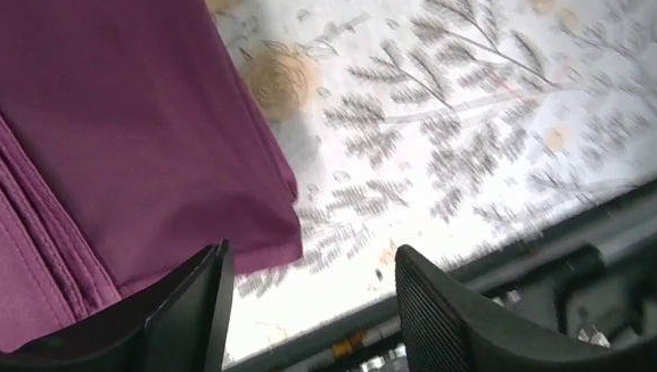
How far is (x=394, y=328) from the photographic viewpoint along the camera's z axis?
248 millimetres

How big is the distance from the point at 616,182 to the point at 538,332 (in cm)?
21.8

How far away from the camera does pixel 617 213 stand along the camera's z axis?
270 millimetres

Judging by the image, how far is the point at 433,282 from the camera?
10.7 cm

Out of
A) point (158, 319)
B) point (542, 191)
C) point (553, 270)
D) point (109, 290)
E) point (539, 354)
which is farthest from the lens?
point (553, 270)

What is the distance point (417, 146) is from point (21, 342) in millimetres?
178

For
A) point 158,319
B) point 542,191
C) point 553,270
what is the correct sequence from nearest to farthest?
point 158,319 < point 542,191 < point 553,270

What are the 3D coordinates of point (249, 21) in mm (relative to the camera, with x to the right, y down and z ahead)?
(-28, -59, 175)

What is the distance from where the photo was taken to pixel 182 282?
0.353ft

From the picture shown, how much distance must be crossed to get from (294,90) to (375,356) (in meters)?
0.14

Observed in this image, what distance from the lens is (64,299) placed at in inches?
7.19

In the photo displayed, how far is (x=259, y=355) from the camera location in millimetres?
228

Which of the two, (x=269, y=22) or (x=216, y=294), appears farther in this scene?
(x=269, y=22)

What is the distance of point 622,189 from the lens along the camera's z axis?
0.26 metres

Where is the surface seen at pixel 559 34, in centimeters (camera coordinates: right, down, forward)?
(10.2, -6.7, 21.8)

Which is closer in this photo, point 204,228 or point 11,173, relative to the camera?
point 11,173

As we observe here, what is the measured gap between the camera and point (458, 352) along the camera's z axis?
0.267ft

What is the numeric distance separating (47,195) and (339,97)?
0.373ft

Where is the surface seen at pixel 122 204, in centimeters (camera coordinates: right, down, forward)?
(-7.7, 0.7, 18.1)

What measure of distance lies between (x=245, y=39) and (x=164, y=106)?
38 mm

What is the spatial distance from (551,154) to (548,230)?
43 millimetres

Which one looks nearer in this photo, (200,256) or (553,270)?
(200,256)

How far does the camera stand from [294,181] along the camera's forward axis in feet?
0.66
